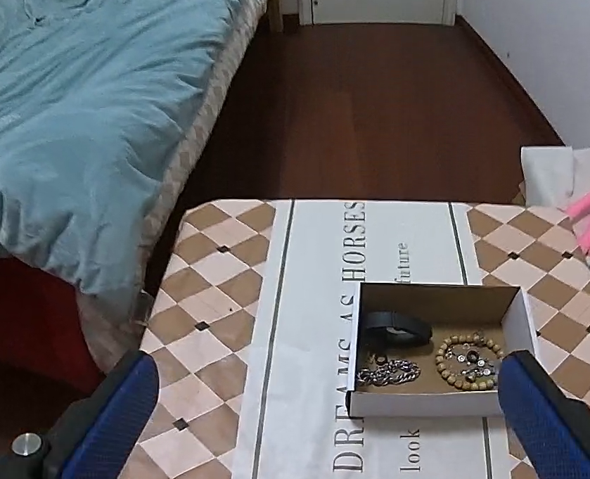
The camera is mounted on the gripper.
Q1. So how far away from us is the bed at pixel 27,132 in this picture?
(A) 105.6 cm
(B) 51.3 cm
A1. (B) 51.3 cm

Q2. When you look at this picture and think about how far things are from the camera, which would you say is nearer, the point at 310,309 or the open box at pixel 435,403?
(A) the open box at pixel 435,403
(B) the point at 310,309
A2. (A) the open box at pixel 435,403

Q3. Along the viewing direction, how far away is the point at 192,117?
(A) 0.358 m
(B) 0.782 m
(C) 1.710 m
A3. (B) 0.782 m

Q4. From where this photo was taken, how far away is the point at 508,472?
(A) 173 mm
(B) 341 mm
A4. (B) 341 mm

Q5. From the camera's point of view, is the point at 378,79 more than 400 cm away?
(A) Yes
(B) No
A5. (B) No

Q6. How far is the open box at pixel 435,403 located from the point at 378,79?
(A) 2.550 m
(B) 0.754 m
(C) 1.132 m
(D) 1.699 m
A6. (D) 1.699 m

